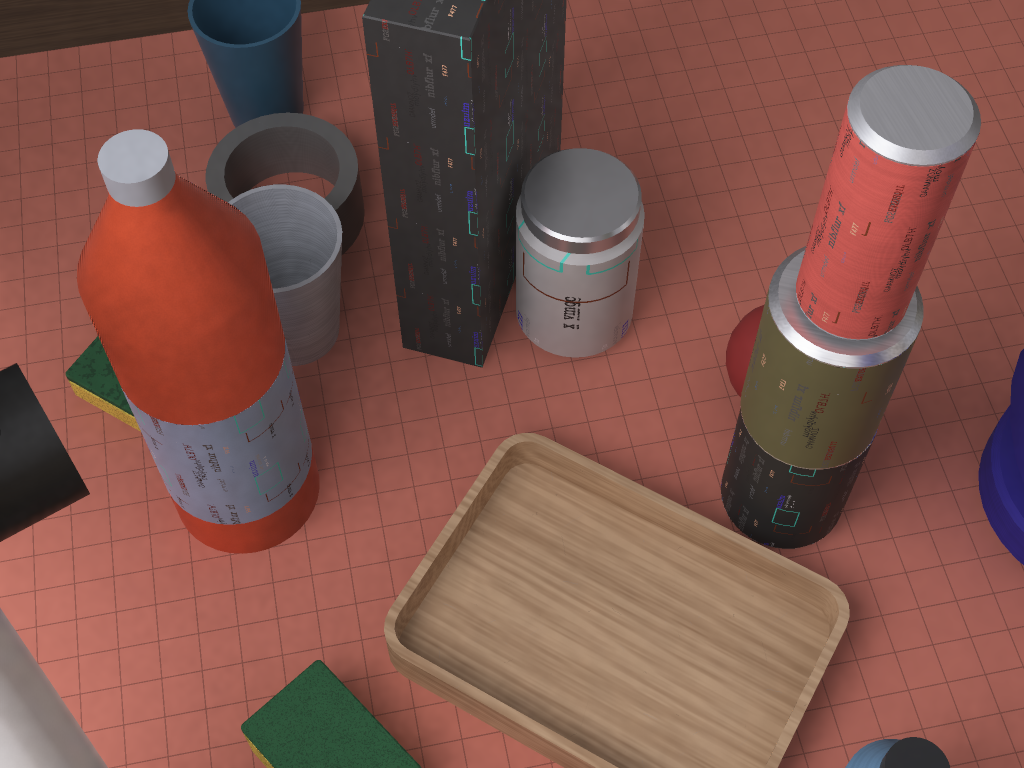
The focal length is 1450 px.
Ranking the can near (819, 379) and the surface at (673, 616) by depth, the farther comes out as the surface at (673, 616).
Relative to the camera, the surface at (107, 706) sits at a depth of 81.4cm.
From the lens, the cup near (253, 66) is about 95.5cm away.
As far as I can tell, the jar near (577, 251) is 83.5cm from the camera.
The surface at (207, 23) sits 98.2cm from the camera.
